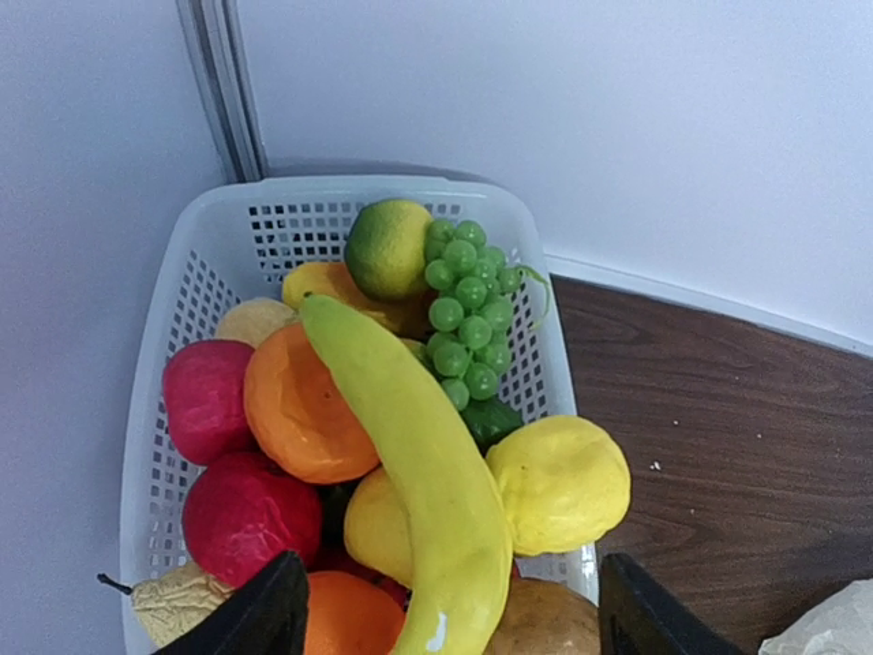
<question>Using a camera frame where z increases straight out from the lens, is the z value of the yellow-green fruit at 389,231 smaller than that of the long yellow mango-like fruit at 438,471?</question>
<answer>no</answer>
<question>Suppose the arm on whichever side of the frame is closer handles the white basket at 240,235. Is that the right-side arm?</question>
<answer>no</answer>
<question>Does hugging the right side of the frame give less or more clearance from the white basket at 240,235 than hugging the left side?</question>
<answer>more</answer>
